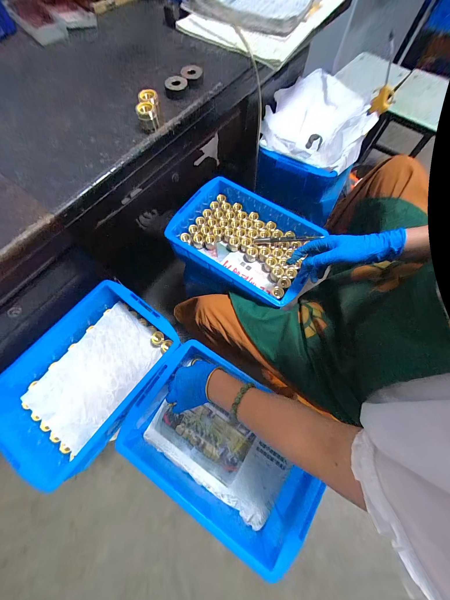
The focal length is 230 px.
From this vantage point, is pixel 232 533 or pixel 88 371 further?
pixel 88 371

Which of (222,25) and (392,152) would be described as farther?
(392,152)

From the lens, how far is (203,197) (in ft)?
2.011

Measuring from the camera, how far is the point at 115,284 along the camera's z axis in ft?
1.701

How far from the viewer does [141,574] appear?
76.6cm

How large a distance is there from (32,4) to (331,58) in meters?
1.177

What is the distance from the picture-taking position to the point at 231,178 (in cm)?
83.2

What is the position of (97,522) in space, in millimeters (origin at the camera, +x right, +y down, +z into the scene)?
(-430, 748, 761)

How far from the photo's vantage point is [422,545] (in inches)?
6.30

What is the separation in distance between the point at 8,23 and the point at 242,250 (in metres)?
0.654

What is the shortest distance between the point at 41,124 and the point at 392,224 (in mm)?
710

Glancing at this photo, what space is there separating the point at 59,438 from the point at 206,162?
754mm

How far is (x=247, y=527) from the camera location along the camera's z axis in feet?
1.390

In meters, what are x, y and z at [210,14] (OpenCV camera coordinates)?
(-0.032, -0.613, 0.486)

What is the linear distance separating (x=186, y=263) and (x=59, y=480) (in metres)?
0.517

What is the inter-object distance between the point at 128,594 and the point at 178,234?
1151 mm

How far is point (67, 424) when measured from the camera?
478mm

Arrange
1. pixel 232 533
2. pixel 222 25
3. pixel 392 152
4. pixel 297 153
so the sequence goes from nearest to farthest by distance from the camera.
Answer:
pixel 232 533, pixel 222 25, pixel 297 153, pixel 392 152

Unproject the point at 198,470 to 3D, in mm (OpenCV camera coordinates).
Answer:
(-56, 363, 481)

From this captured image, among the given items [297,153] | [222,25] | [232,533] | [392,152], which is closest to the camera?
[232,533]

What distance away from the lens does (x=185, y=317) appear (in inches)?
28.71

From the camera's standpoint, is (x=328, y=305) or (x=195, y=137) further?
(x=195, y=137)

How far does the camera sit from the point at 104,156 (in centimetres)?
35.5
